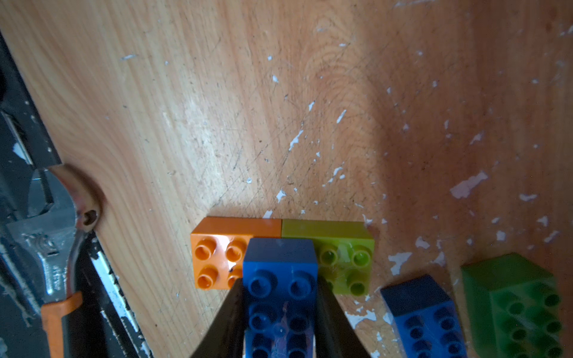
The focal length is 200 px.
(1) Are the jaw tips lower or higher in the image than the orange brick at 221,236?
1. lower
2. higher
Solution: 1
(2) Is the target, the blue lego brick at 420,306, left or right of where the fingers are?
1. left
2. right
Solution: 2
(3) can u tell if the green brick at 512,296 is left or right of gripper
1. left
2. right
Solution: 2
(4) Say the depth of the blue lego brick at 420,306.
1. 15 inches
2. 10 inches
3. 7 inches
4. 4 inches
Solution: 4
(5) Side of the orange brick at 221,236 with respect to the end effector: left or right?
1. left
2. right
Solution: 1
